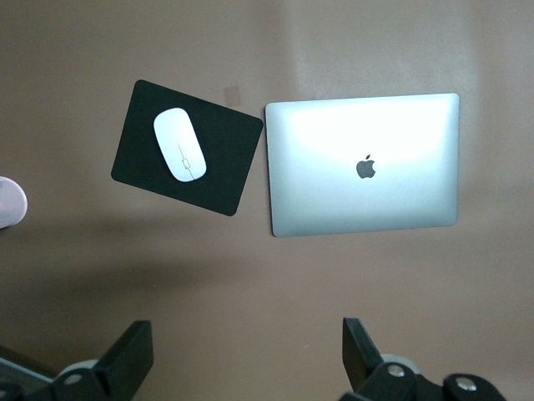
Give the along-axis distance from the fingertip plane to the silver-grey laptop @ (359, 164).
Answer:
about 35.6 centimeters
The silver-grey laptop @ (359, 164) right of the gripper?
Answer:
yes
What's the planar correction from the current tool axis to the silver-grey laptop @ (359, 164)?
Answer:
15.1 centimeters right, 9.3 centimeters up
